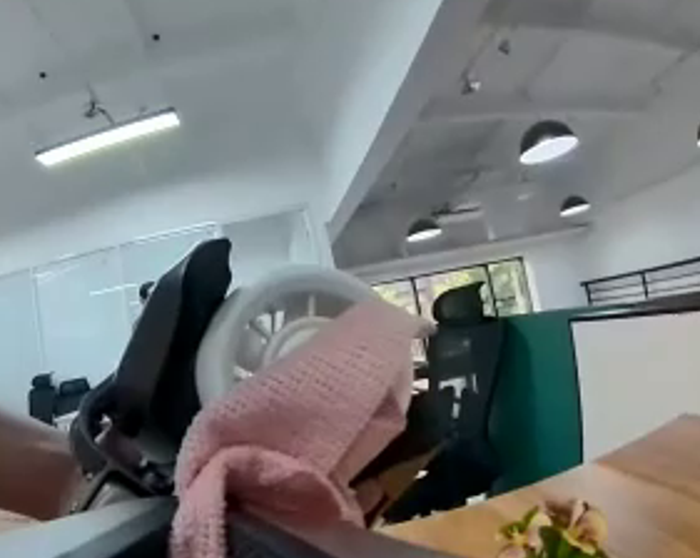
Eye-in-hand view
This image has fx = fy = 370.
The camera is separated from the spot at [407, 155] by 5.35 m.
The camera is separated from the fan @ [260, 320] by 0.12 m.
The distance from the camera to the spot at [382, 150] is 2.58 m.
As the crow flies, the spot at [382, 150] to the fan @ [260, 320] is 2.62 m.
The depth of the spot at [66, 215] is 3.39 m.
